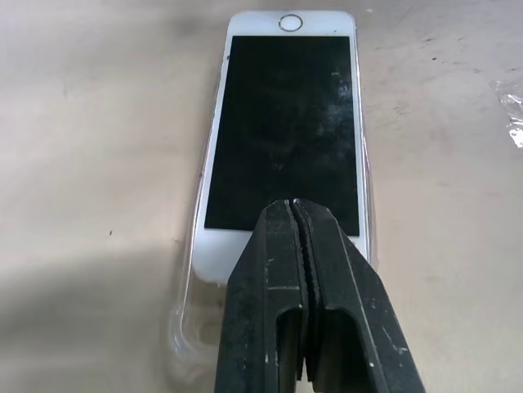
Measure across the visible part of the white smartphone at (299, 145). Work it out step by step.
Actual span ≈ 5.9 cm
Endpoints: (207, 147), (363, 145)
Span in the image = √((363 - 207)² + (147 - 145)²) = 156 px
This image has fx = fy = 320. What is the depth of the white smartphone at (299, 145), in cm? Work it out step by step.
Depth = focal length · actual span / span in the image = 320 · 5.9 / 156 = 12.1 cm
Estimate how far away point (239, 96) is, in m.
0.131
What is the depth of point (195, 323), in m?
0.100
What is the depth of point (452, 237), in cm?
10.9
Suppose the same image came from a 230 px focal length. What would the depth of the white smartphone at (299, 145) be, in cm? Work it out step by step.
Depth = focal length · actual span / span in the image = 230 · 5.9 / 156 = 8.7 cm
